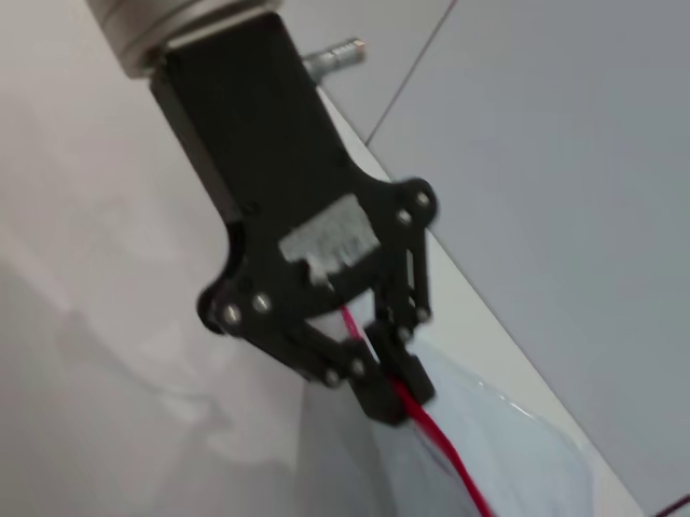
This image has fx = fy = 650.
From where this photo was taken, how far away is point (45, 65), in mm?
Point (45, 65) sits about 453 millimeters away.
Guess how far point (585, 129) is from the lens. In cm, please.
Looks like 45.0 centimeters.
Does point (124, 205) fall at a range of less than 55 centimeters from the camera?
Yes
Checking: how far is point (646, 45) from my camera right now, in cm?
Approximately 41.3 centimeters.
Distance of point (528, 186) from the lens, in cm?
49.0 centimeters, roughly.
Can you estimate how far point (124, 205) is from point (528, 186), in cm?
The distance is about 28.6 centimeters.
